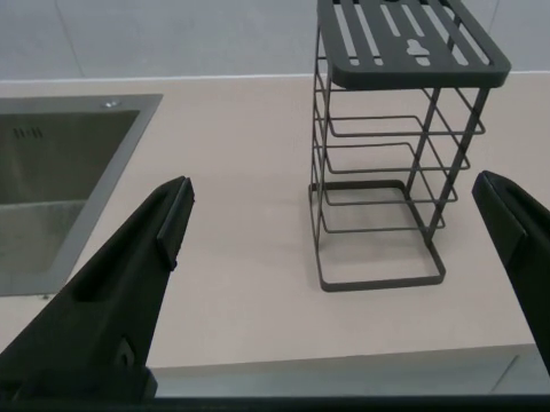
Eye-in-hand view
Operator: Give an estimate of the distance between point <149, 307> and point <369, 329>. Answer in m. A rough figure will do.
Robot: 0.26 metres.
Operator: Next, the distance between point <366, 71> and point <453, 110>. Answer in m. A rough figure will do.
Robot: 0.49 metres.
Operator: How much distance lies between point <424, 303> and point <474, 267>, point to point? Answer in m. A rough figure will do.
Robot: 0.08 metres.
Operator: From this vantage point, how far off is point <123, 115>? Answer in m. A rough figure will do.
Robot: 0.65 metres.
